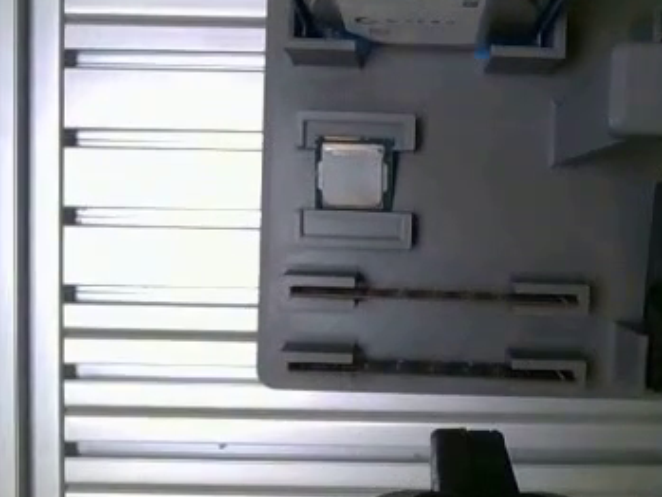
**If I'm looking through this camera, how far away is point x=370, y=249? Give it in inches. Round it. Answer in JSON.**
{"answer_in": 14}

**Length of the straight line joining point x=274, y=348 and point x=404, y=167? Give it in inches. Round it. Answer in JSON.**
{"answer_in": 4}

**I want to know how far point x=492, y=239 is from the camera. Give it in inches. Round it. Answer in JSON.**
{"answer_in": 14}

